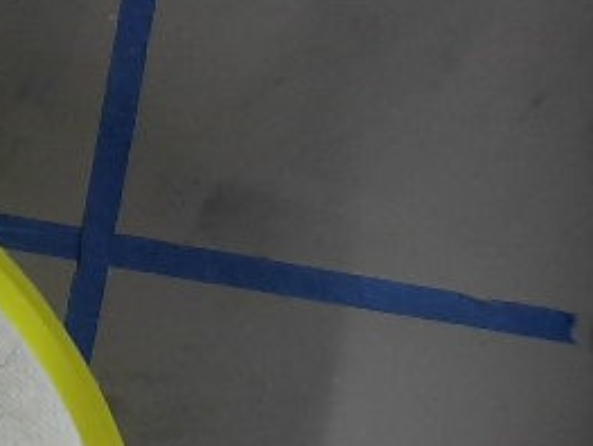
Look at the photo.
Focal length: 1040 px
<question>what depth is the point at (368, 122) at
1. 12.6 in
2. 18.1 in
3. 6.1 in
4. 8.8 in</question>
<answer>1</answer>
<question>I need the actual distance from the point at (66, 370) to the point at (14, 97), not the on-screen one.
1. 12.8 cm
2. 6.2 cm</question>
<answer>1</answer>
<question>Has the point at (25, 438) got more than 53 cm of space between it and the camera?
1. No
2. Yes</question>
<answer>1</answer>
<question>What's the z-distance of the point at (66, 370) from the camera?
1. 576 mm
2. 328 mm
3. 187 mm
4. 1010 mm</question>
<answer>3</answer>
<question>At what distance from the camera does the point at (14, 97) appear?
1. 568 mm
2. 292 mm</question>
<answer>2</answer>
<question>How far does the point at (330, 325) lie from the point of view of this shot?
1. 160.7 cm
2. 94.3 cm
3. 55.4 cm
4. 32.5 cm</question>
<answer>4</answer>
